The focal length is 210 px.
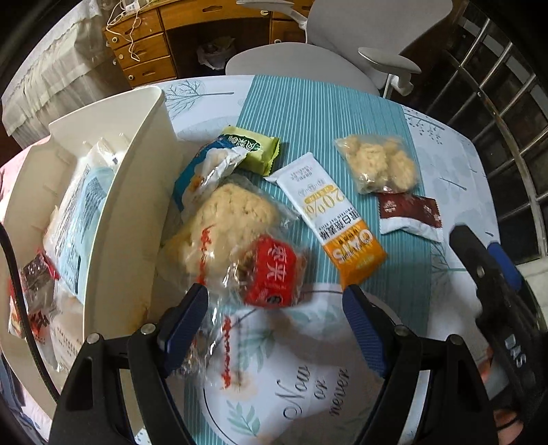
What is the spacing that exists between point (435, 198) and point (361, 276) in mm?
155

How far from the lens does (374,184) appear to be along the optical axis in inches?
6.72

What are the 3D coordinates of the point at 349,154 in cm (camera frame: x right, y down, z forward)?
(7.1, -7.2, 17.8)

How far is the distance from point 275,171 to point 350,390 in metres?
0.222

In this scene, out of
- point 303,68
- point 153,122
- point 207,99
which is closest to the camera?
point 153,122

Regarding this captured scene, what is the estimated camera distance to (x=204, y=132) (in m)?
0.212

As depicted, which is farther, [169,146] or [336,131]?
[336,131]

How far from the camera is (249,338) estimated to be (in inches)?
6.18

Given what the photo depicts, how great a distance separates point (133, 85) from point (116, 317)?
1361 millimetres

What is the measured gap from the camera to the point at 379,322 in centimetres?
7.6

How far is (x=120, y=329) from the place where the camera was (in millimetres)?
104

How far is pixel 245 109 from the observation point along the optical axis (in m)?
0.224

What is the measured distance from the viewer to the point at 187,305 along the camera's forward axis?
90 millimetres

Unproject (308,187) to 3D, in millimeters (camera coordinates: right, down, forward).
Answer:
(30, -39, 176)

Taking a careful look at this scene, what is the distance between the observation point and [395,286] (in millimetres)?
172

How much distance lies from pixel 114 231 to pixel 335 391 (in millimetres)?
214

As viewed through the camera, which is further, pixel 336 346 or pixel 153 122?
pixel 336 346
